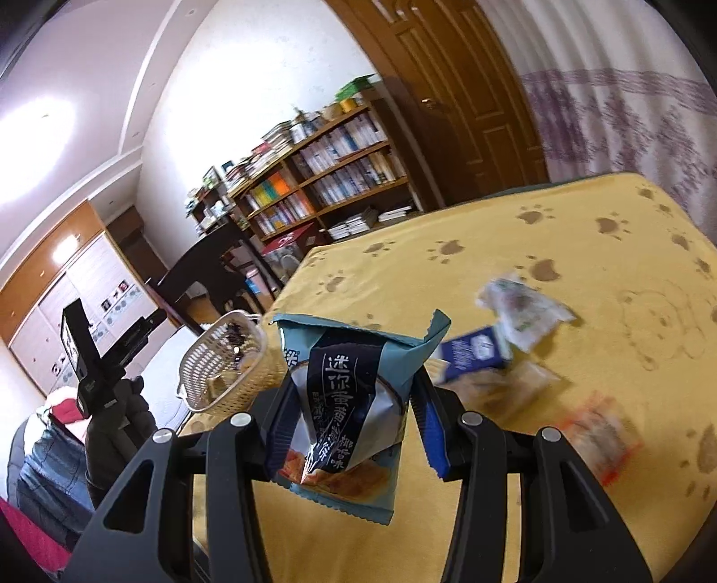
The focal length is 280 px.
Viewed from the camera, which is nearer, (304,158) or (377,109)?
(377,109)

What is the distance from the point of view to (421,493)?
0.177m

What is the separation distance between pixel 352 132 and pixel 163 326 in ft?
11.749

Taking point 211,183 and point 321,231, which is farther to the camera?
point 211,183

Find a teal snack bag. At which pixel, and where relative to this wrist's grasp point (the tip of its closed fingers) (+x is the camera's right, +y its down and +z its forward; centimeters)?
[350,404], offset (-0.3, 0.3, -3.4)

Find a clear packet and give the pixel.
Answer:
(497, 386)

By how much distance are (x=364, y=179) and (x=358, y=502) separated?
1850 mm

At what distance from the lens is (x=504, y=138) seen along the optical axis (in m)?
1.270

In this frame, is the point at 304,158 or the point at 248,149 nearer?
the point at 304,158

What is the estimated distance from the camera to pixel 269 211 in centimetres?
230.0

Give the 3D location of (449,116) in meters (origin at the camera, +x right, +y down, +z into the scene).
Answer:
(0.562, -1.076, 1.338)

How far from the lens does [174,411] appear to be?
3.864 ft

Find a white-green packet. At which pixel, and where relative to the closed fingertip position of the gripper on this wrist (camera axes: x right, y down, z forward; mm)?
(520,310), offset (157, -23, 103)

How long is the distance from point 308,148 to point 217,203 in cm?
149.6

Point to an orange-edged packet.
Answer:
(600, 434)

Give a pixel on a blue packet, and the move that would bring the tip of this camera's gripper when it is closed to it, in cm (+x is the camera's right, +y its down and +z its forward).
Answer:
(474, 352), offset (11.0, 1.6, 10.9)

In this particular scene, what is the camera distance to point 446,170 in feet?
5.260

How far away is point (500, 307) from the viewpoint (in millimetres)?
247

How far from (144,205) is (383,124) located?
487.7 cm

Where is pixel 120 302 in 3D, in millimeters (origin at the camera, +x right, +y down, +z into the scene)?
(-3331, 102, 2839)

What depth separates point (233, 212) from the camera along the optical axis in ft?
8.263

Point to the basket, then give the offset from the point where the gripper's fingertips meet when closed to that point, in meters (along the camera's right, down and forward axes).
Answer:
(219, 363), offset (-0.248, 0.086, 0.315)

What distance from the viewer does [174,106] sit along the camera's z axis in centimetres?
203.5
